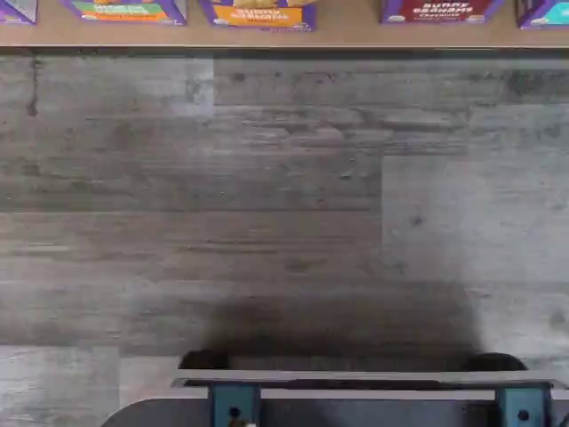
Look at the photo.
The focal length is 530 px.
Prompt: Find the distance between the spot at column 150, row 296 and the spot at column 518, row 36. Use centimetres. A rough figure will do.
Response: Close to 63 centimetres.

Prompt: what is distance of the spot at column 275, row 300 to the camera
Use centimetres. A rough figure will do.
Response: It's roughly 79 centimetres from the lens.

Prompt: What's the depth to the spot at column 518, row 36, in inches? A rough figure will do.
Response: About 28 inches from the camera.

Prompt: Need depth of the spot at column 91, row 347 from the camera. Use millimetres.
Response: Approximately 801 millimetres.

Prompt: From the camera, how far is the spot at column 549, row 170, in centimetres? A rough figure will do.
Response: Looks like 78 centimetres.

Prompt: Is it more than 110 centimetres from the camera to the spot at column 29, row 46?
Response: no

